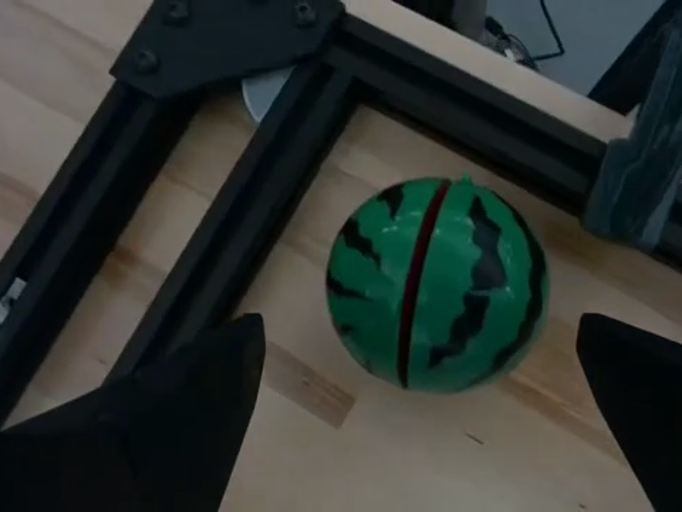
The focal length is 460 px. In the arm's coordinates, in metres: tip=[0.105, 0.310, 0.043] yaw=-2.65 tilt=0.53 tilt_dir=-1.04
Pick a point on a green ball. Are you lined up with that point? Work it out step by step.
Green ball: pixel (438, 282)
Where the gripper would land: (424, 340)
Gap right in the picture ≈ 0.003 m
Gap up in the picture ≈ 0.013 m
Picture right, in the arm's axes = (cos(yaw), sin(yaw)) = (cos(-2.65), sin(-2.65)) = (-0.882, -0.472)
Picture up, in the arm's axes = (-sin(yaw), cos(yaw)) = (0.472, -0.882)
Move = gap right × picture right + gap up × picture up = 0.003 × (-0.882, -0.472) + 0.013 × (0.472, -0.882) = (0.003, -0.013) m
Target = tip + move = (0.105, 0.310) + (0.003, -0.013) = (0.108, 0.297) m
Length of the move = √(0.003² + (-0.013)²) = 0.013 m
Lined up (within 0.02 m)? 0.013 < 0.02, so yes
